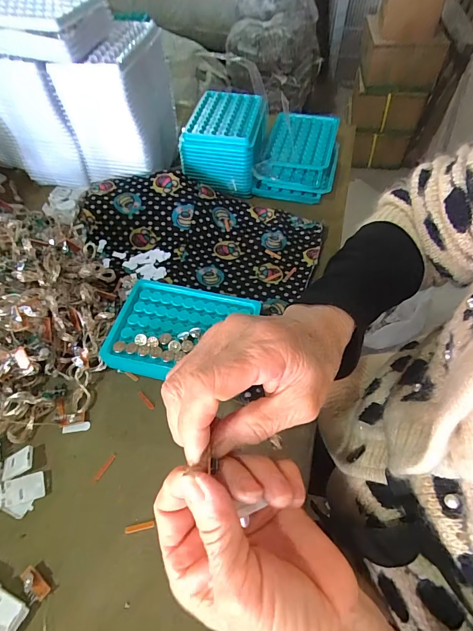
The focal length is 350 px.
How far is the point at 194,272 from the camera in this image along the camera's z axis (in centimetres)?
41.0

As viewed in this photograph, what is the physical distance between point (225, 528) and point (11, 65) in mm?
491

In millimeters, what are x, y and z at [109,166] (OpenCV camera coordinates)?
(-168, -196, 465)

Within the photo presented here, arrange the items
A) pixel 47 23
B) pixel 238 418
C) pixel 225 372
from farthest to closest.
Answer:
pixel 47 23 → pixel 238 418 → pixel 225 372

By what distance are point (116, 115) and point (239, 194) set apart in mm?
175

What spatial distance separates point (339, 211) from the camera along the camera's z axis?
19.30 inches

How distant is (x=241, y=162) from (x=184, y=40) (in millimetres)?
1500

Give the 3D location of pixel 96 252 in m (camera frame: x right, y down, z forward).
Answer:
(-0.170, -0.076, 0.425)

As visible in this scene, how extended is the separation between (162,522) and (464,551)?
0.566 ft

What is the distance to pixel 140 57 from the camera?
0.41 m

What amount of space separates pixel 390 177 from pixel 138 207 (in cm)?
184.7

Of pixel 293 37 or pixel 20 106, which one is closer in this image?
pixel 20 106

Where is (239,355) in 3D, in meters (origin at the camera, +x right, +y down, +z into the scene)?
(0.002, 0.020, 0.169)

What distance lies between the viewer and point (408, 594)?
254 millimetres

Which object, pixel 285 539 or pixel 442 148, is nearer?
pixel 285 539

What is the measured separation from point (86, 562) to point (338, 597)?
0.610 feet

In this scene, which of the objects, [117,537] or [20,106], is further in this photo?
[20,106]

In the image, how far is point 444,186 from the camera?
29.1 centimetres

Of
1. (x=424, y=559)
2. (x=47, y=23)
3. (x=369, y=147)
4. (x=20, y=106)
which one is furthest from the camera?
(x=369, y=147)

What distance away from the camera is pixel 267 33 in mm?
1455

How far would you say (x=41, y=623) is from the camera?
0.23 meters

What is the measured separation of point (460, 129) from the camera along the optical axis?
1.34m

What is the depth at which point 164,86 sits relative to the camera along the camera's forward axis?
475mm
